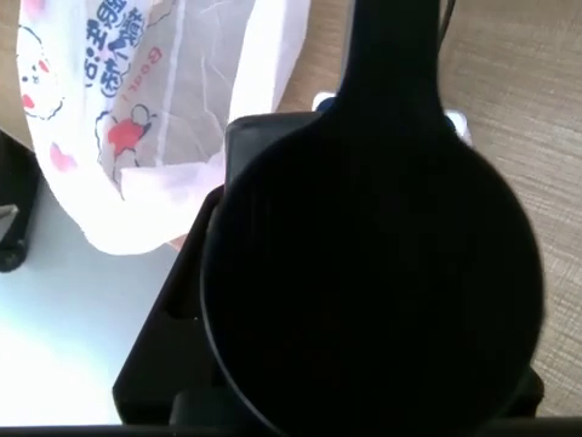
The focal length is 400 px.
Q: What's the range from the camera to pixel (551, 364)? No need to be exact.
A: ~0.26 meters
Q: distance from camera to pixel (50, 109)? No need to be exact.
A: ~0.31 meters
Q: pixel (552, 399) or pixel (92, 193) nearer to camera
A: Pixel (552, 399)
